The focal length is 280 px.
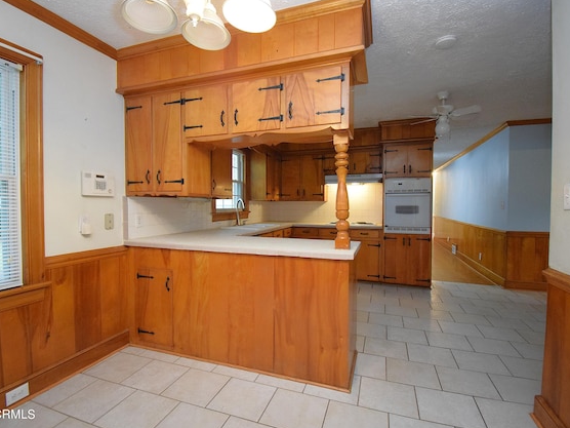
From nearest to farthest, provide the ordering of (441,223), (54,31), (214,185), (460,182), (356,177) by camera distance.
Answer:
(54,31)
(214,185)
(356,177)
(460,182)
(441,223)

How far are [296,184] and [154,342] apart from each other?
11.7 ft

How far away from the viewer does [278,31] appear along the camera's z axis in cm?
197

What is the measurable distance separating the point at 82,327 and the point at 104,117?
171 cm

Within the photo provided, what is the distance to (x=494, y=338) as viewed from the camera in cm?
276

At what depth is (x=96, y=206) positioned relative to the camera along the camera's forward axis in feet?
7.31

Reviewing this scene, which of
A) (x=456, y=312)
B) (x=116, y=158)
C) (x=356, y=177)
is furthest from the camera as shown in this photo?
(x=356, y=177)

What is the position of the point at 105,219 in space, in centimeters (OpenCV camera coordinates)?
(-152, 4, 229)

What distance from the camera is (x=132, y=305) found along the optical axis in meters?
2.47

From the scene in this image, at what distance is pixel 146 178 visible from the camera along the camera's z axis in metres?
2.43

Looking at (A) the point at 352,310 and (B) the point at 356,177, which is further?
(B) the point at 356,177

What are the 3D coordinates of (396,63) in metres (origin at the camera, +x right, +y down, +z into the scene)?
(1.03, -1.40, 2.67)

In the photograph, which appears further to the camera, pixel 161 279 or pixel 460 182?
pixel 460 182

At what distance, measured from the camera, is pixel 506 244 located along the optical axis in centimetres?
448

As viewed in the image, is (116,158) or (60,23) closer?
(60,23)

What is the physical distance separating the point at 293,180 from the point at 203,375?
3.77 m

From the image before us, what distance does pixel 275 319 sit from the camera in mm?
2045

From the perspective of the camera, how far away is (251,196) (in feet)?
15.5

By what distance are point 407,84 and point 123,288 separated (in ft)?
11.6

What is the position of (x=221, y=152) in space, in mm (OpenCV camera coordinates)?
(-696, -671, 3028)

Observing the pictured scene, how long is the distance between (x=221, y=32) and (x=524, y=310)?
14.4ft

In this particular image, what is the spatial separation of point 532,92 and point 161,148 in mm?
4111

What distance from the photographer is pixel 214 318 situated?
2.20 meters
